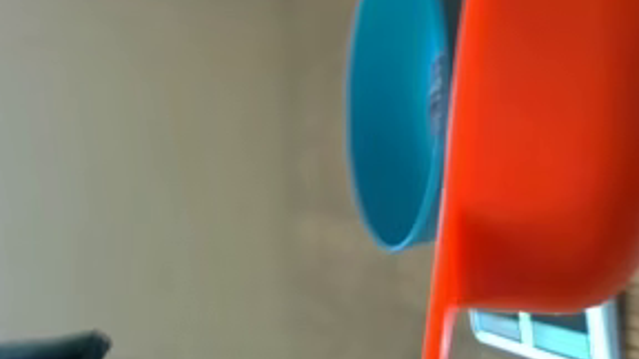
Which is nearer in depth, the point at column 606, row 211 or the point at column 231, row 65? point at column 606, row 211
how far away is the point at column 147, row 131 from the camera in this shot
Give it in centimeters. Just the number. 110.3
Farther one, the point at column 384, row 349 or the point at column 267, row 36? point at column 267, row 36
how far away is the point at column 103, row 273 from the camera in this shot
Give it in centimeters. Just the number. 110.0
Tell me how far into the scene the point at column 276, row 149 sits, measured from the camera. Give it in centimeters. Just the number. 116.1
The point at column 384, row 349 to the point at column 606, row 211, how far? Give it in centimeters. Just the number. 66.9
